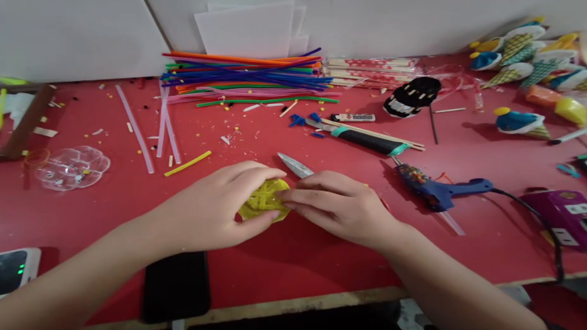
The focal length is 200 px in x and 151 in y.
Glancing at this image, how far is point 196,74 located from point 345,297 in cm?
54.3

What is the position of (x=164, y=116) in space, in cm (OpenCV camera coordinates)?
(-25.2, -12.4, 34.9)

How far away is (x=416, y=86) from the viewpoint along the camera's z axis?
371 millimetres

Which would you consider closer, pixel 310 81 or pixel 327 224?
pixel 327 224

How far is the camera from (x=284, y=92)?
0.41 meters

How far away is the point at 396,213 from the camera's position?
330 mm

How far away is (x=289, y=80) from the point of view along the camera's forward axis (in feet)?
1.32

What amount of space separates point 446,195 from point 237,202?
318 millimetres

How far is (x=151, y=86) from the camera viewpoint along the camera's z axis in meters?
0.39

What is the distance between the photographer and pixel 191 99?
0.37 metres

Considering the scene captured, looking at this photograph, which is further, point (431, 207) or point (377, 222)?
point (431, 207)

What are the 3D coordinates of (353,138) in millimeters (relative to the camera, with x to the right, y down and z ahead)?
(104, -64, 385)

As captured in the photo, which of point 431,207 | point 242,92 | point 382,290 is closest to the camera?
point 382,290

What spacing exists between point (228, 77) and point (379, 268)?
49.2 centimetres

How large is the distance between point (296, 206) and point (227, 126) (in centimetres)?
25.3

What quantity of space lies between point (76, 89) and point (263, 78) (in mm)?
402

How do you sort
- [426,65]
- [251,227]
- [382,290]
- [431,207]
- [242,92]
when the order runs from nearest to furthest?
[251,227] → [382,290] → [431,207] → [242,92] → [426,65]

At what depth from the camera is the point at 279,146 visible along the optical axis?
1.173 ft

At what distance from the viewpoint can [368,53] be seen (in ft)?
1.59

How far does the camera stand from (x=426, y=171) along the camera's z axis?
14.92 inches

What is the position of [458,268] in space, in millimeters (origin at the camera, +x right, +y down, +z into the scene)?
(171, 146, 243)

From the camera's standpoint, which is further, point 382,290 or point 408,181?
point 408,181

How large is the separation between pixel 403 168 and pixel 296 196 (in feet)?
0.74
